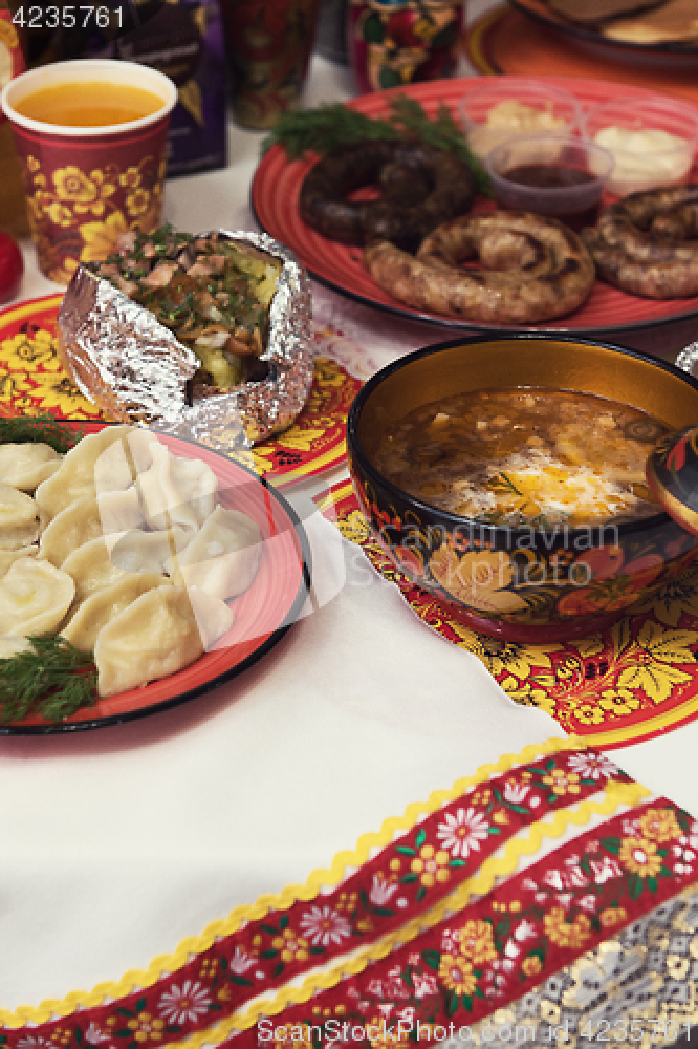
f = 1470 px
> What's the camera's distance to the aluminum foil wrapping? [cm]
70.8
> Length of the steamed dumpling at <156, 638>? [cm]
5.8
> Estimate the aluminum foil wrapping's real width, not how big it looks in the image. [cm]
9.8
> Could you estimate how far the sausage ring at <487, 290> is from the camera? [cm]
78.3
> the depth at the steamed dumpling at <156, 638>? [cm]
59.3
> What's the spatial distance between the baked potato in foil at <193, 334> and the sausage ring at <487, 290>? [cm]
16.6
